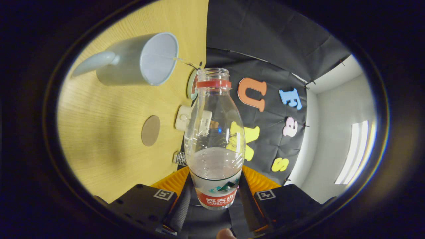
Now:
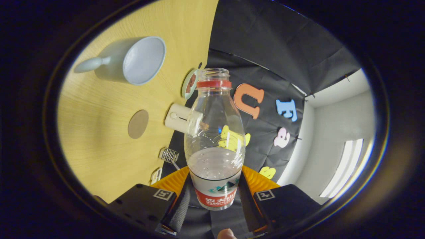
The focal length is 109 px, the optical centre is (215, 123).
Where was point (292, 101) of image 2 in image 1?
[294, 89]
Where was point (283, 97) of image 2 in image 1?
[285, 87]
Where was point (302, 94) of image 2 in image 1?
[303, 82]
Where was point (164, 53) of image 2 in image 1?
[177, 51]
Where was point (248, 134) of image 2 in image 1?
[257, 128]
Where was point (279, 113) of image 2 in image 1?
[284, 102]
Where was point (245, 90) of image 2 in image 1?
[248, 84]
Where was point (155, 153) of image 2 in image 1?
[169, 157]
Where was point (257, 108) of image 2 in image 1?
[262, 100]
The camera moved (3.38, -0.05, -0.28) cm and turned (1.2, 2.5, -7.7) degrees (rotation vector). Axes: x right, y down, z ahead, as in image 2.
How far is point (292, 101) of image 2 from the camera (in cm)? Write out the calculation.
Same point in image 1: (294, 89)
Lens distortion: too large to triangulate
Depth by eye ≈ 112.9 cm
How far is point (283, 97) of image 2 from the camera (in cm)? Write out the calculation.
Same point in image 1: (285, 87)
Lens distortion: too large to triangulate
Depth by eye ≈ 108.3 cm
